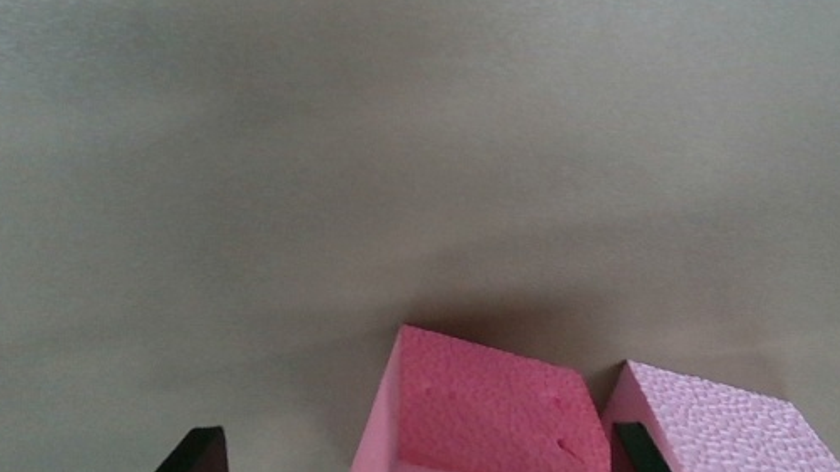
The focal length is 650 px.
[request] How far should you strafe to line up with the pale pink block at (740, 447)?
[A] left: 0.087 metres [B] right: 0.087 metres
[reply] [B]
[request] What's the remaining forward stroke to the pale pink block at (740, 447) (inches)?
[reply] 0.4 inches.
